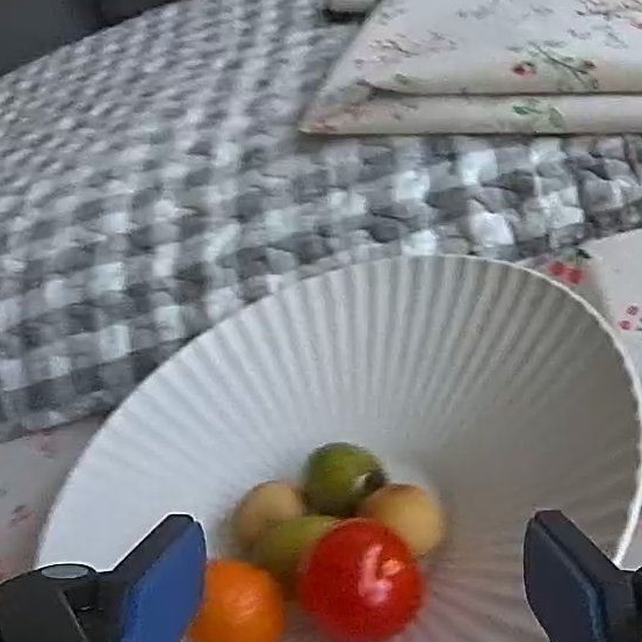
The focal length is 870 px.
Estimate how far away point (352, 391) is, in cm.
33.6
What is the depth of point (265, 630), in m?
0.251
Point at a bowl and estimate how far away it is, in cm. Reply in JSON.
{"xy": [477, 377], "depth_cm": 30.7}
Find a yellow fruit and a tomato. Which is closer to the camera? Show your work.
Yellow fruit: pixel (406, 507), depth: about 27.0 cm
Tomato: pixel (361, 582), depth: about 24.2 cm
Comparison: 24.2 < 27.0
Answer: tomato
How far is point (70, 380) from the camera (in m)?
0.408
